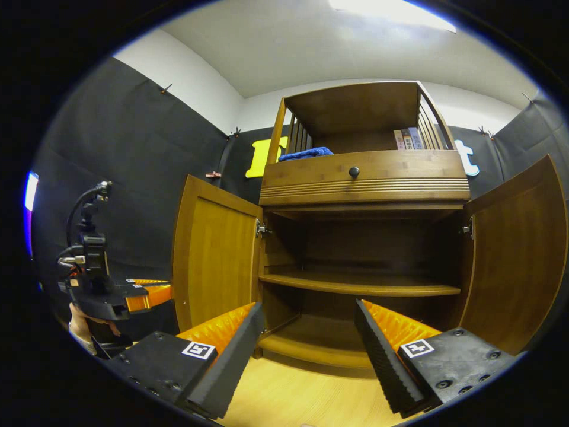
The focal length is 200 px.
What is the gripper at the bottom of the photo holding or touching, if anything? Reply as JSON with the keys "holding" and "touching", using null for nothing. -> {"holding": null, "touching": null}
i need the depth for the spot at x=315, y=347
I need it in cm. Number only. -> 44.9
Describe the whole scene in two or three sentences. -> A brown wooden cabinet stands in front of black curtains, with its two lower doors open and its shelves looking empty. Above the doors are a closed drawer with a dark round knob and an open compartment holding something blue and a few upright book-like items. Two gripper jaws with orange inner parts reach in from the bottom, and another piece of black and orange equipment is at the left, near a person's hand.
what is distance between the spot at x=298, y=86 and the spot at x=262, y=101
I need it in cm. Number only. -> 52.0
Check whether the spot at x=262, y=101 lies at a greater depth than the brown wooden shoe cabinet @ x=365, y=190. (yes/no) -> yes
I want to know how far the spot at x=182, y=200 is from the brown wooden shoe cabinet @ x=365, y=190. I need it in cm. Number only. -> 38.3
